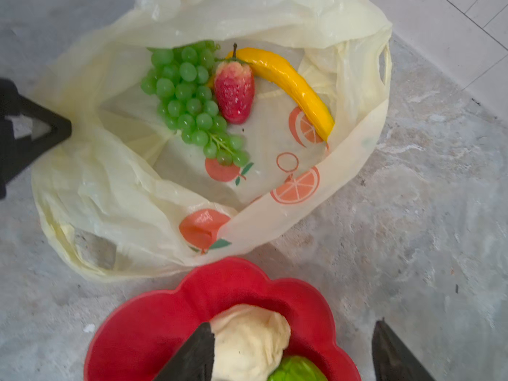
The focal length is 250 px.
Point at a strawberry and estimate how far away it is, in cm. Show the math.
Pixel: (235, 91)
Opposite edges: (214, 85), (253, 82)
Span in the image = √((253 - 214)² + (85 - 82)²) = 39 px
Actual span ≈ 4.8 cm
Distance from the camera = focal length × actual span / span in the image = 250 × 4.8 / 39 = 30.8 cm
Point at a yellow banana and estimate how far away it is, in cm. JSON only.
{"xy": [293, 80], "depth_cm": 33.9}
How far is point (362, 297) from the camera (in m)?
0.31
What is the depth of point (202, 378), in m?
0.08
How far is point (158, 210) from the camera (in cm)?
21.3
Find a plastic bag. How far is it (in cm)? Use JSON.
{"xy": [123, 194], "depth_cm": 21.3}
